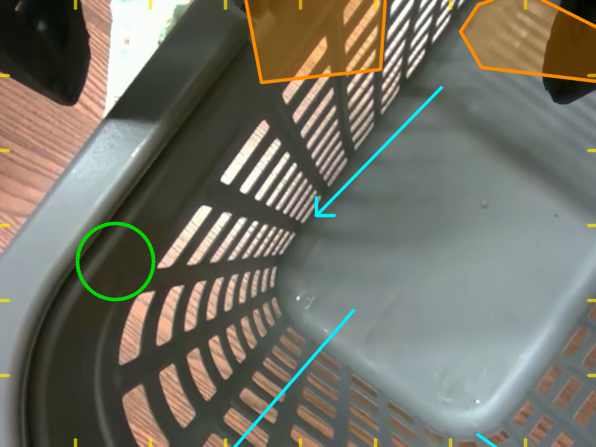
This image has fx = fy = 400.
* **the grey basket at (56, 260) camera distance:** 103 millimeters.
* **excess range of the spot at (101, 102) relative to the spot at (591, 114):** 74 millimeters.
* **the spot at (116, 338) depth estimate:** 128 millimeters.
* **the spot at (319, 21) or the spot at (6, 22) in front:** The spot at (6, 22).
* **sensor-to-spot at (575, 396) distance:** 283 millimeters.
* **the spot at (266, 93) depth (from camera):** 120 millimeters.
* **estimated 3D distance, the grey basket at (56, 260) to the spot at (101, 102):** 346 millimeters.
